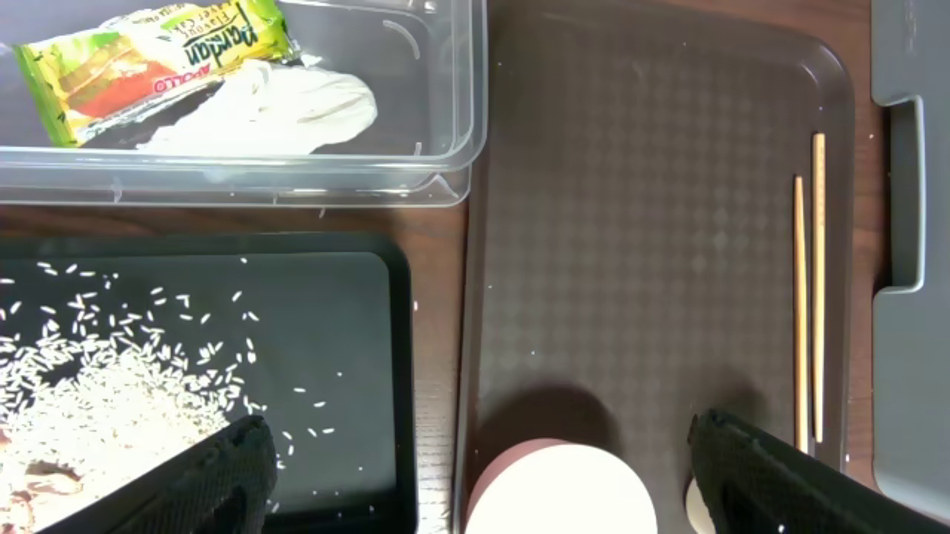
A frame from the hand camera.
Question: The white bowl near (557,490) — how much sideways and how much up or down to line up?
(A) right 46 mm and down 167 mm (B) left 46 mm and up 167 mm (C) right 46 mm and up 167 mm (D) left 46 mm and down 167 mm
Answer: A

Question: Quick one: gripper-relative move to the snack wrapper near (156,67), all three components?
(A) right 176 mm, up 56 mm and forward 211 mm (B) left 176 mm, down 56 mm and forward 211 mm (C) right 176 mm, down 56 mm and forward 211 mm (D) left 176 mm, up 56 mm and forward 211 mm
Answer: D

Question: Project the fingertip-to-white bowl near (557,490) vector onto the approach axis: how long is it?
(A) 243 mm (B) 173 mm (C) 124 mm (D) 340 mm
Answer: C

